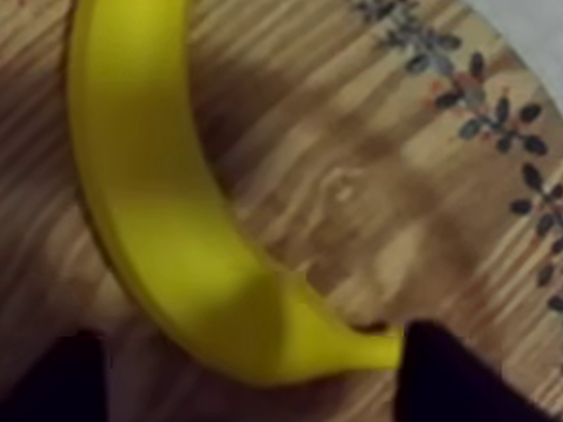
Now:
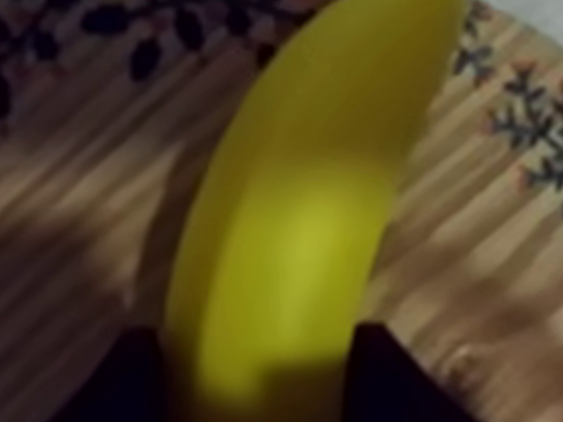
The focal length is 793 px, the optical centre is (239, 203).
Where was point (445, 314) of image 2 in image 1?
[322, 142]
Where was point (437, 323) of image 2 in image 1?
[316, 148]
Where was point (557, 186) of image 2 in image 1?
[400, 50]
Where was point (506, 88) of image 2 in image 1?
out of view
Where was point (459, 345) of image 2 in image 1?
[334, 166]
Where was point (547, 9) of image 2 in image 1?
out of view
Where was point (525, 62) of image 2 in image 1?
out of view
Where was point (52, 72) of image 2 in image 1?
out of view
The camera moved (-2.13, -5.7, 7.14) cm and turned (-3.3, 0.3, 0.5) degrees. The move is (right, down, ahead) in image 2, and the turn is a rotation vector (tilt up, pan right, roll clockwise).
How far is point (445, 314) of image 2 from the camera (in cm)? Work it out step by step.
Same point in image 1: (322, 142)
Lens distortion: too large to triangulate
Depth: about 16.6 cm
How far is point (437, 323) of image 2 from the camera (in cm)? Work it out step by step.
Same point in image 1: (316, 148)
Lens distortion: too large to triangulate
Depth: about 16.6 cm
